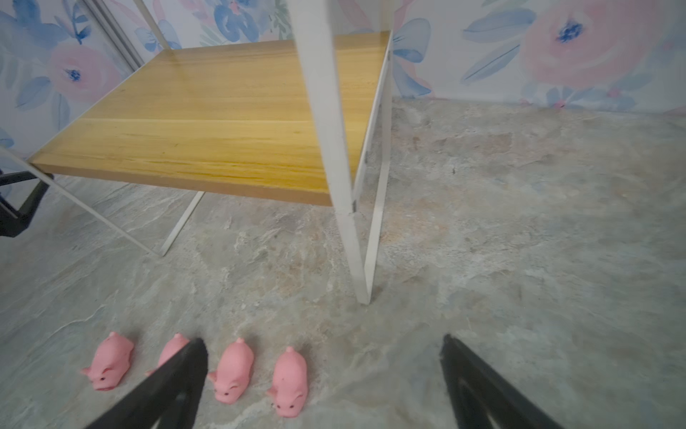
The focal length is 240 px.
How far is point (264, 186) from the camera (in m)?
0.144
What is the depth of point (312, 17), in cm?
6.8
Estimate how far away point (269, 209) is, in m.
0.353
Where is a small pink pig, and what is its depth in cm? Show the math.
Pixel: (110, 365)
Edge pixels: (95, 352), (124, 373)
Apparent span = √((124 - 95)² + (373 - 352)²) = 36 px
True span ≈ 3.5 cm
Depth = focal length × true span / apparent span = 240 × 3.5 / 36 = 23.3 cm
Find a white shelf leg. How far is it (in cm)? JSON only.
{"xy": [311, 23], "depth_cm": 6.9}
